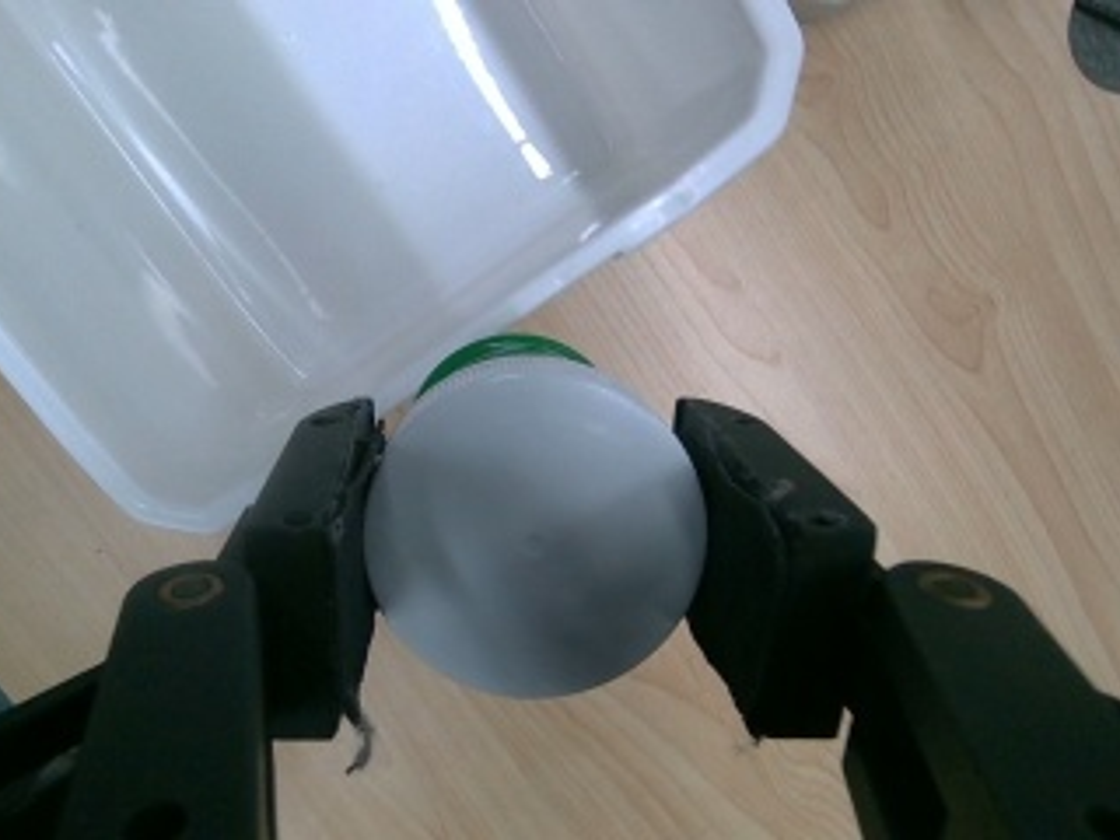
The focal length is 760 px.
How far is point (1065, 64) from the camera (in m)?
0.264
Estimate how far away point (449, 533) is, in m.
0.087
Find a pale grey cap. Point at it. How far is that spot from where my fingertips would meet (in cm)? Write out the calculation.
Where the fingertips would meet: pixel (524, 463), depth: about 11.2 cm
Pale grey cap: pixel (530, 533), depth: about 8.7 cm
Forward = object depth - fingertip depth = 8.7 - 11.2 = -2.5 cm
Right of the fingertips: about -0.1 cm
Down from the fingertips: about 0.6 cm
Total distance = sqrt(forward^2 + right^2 + down^2) = sqrt((-2.5)^2 + (-0.1)^2 + 0.6^2) = 2.6 cm
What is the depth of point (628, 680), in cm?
31.9
